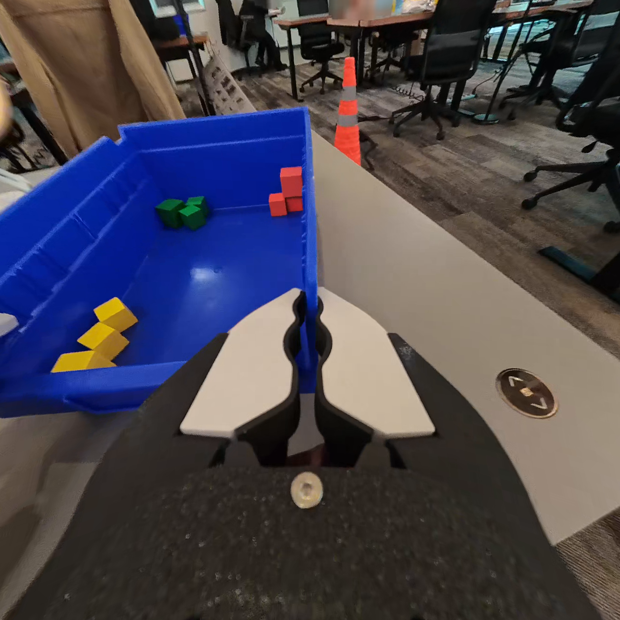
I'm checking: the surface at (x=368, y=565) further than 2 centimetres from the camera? Yes
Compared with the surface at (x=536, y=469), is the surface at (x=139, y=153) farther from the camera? Yes
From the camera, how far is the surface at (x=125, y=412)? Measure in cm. 18.8 centimetres
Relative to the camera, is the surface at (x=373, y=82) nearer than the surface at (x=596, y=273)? No
